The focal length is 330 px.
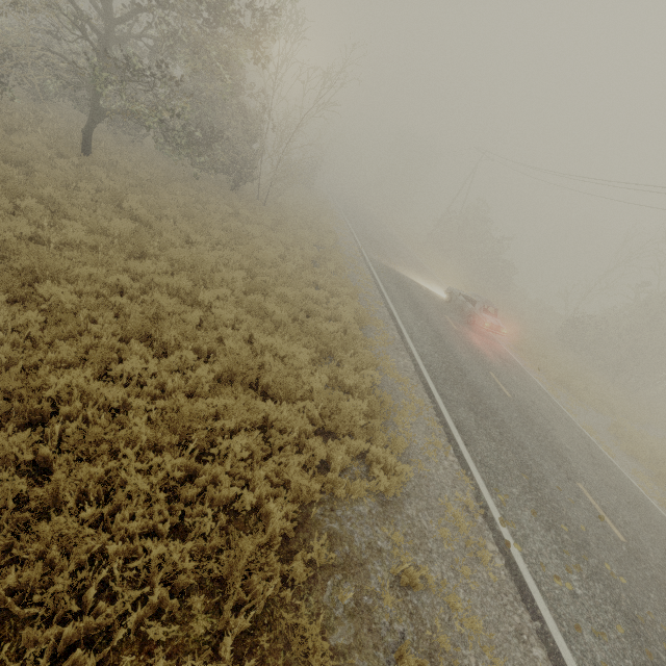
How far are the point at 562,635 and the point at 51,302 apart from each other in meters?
10.6

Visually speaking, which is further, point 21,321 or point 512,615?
point 21,321

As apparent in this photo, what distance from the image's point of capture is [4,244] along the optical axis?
6.85m

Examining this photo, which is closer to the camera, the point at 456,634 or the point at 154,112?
the point at 456,634

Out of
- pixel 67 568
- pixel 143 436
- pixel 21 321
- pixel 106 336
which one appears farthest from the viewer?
pixel 106 336

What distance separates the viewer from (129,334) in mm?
6609

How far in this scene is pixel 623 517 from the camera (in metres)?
8.45

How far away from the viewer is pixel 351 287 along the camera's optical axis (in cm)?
1390

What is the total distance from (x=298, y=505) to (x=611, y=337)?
90.3ft

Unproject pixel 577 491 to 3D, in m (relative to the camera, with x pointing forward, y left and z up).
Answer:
(8.51, -6.23, -4.05)

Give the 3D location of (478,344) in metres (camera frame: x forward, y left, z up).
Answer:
(15.65, -6.82, -0.56)

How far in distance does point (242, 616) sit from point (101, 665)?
1300mm

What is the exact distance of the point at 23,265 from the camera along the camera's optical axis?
6.64 m

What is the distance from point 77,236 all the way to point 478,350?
14.8 metres

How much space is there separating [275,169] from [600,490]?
21.3m

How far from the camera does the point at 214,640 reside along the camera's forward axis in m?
3.63

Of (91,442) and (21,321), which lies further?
(21,321)

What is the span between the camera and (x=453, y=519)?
248 inches

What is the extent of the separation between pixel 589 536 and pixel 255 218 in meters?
17.5

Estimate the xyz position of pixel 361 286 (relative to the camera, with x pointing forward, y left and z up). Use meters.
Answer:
(16.36, -1.41, 2.27)

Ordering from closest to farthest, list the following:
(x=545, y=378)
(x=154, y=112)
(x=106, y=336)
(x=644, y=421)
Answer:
(x=106, y=336), (x=154, y=112), (x=545, y=378), (x=644, y=421)

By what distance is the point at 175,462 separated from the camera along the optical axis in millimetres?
4453
